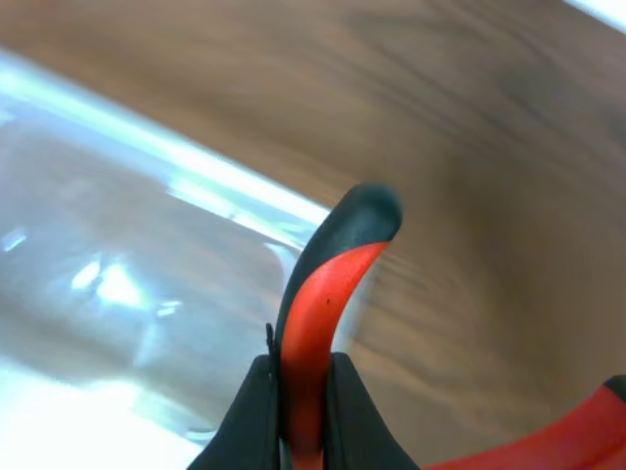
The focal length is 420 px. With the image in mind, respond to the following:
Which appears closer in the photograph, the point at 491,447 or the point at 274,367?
the point at 274,367

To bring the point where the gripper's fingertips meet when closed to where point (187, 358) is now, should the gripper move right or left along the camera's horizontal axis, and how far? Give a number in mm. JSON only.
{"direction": "left", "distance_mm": 86}

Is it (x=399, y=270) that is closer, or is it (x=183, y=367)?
(x=183, y=367)

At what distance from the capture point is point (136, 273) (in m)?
0.300

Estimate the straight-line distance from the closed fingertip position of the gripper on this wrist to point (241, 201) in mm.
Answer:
233

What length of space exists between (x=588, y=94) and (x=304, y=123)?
240mm

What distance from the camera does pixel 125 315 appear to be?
297 mm

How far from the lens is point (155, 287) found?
301mm

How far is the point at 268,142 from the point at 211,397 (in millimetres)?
191

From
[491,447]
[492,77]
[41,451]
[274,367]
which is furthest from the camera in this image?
[492,77]

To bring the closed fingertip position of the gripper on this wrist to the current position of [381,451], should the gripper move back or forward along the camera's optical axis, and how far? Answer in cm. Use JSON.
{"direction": "back", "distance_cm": 3.6}

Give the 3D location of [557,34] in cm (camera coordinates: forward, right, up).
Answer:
(36.1, 20.6, 16.9)

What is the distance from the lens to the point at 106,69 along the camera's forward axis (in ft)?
1.032

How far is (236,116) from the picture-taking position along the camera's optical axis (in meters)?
0.323

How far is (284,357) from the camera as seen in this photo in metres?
0.084

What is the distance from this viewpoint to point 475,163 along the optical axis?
1.115 ft

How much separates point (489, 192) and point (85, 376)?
0.331m

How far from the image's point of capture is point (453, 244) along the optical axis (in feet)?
1.084

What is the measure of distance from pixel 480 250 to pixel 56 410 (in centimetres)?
33.0

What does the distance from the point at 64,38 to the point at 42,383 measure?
0.837 feet

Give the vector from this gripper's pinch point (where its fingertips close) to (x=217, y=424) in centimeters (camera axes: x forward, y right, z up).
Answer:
(20.1, -6.4, -10.0)

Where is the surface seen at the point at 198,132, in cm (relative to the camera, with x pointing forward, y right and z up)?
(31.8, -8.7, 7.8)

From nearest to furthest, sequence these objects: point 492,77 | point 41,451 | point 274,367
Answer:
point 274,367
point 41,451
point 492,77

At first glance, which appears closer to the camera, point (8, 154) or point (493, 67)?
point (8, 154)

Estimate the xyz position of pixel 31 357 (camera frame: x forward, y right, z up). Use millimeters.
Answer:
(287, -197, -85)

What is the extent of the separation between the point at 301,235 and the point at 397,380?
0.419ft

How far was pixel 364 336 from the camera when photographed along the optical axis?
0.315m
